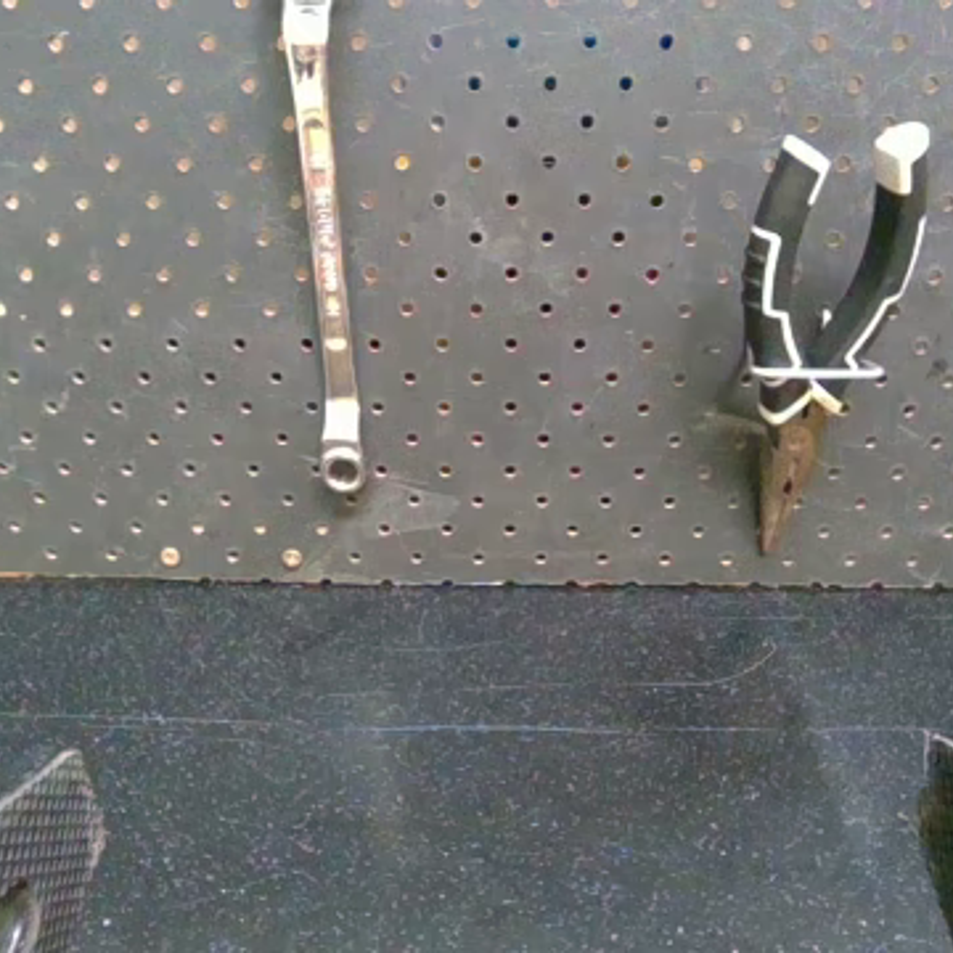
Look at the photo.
Seen from the wrist camera, the wrench seen at [329, 252] is offset from the fingertips by 7cm left.
Seen from the hand camera, aiming at the wrench seen at [329, 252] calls for a shift up.
Projected onto the approach axis, the distance from the fingertips to the wrench seen at [329, 252] comes to 23cm.
